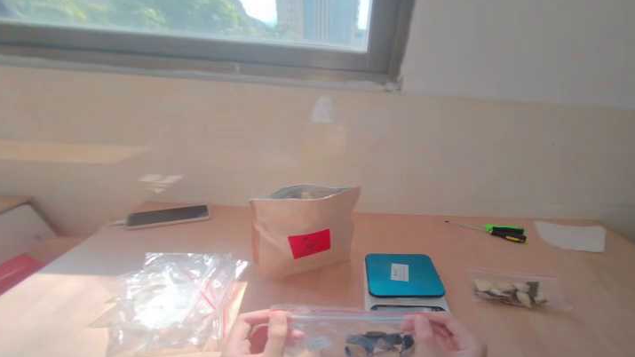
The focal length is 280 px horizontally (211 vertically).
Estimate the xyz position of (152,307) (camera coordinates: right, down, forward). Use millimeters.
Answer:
(-233, 246, 405)

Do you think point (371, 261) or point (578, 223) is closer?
point (371, 261)

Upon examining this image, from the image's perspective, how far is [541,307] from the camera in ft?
1.232

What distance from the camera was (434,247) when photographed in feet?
1.845

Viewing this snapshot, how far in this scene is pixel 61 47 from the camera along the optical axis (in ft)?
2.036

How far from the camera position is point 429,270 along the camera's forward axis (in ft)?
1.497

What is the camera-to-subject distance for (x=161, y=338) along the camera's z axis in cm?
36.9

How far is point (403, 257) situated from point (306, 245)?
199 mm

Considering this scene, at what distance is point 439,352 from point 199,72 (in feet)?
2.281

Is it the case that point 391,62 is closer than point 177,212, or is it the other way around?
point 391,62

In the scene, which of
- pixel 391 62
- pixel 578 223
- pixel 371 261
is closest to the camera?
pixel 371 261

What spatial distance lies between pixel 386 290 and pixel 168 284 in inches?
13.34

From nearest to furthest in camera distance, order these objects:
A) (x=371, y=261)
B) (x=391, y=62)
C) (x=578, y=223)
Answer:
(x=371, y=261) < (x=391, y=62) < (x=578, y=223)

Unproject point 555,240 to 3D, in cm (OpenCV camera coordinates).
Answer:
(56.5, 19.1, 57.4)

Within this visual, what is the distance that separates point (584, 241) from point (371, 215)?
0.518 m

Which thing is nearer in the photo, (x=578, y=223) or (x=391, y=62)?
(x=391, y=62)

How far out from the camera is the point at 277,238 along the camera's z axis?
43.8 cm

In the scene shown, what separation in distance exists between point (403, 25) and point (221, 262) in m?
0.632

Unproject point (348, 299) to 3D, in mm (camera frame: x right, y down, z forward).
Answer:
(50, 263, 424)

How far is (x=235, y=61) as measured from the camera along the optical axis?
0.618 m

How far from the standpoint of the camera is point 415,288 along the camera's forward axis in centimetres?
41.6

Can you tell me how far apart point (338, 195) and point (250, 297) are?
277 mm

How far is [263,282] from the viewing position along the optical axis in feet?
1.591
